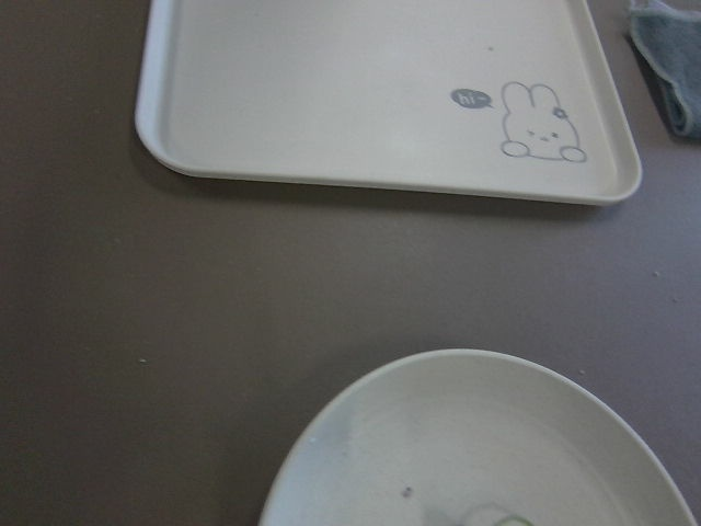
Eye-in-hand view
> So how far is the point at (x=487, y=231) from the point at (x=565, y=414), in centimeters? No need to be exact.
11 centimeters
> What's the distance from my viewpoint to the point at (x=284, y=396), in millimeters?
241 millimeters
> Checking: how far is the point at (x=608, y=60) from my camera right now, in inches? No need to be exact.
15 inches
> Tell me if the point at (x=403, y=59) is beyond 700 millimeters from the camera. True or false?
False
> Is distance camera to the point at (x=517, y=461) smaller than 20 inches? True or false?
True
